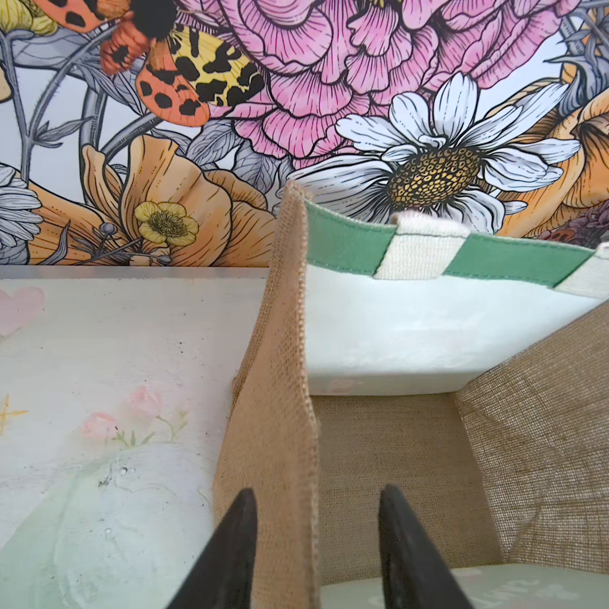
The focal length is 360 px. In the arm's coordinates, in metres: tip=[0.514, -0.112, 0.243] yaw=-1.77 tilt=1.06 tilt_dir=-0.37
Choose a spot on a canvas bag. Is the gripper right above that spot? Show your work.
Canvas bag: at (594, 412)
Spot straight below the gripper: (240, 536)
Error right in the image ≈ 0.231 m
Error up in the image ≈ 0.069 m
Image right, in the arm's axes = (cos(yaw), sin(yaw)) = (cos(-1.77), sin(-1.77)) = (-0.198, -0.980)
Image up, in the arm's axes = (-sin(yaw), cos(yaw)) = (0.980, -0.198)
Move = error right · image right + error up · image up = 0.231 · (-0.198, -0.980) + 0.069 · (0.980, -0.198) = (0.022, -0.240) m
Goal = tip + move = (0.514, -0.112) + (0.022, -0.240) = (0.536, -0.352) m
Length of the move = √(0.022² + (-0.240)²) = 0.241 m
Lined up (within 0.02 m)? 0.241 ≥ 0.02, so no
